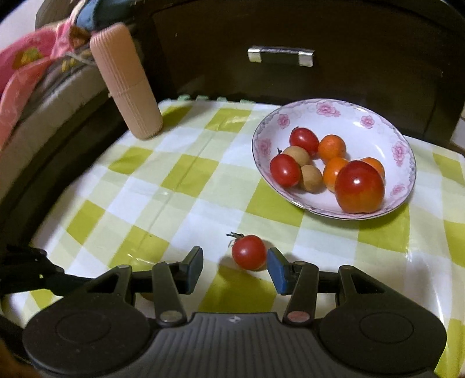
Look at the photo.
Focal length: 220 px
Of the cherry tomato @ [249, 252] and the flowered dish @ [377, 116], the lower depth value goes to the cherry tomato.
In reality, the cherry tomato @ [249, 252] is 0.027m wide.
Taking depth into account, the cherry tomato @ [249, 252] and the flowered dish @ [377, 116] are 0.228m apart.
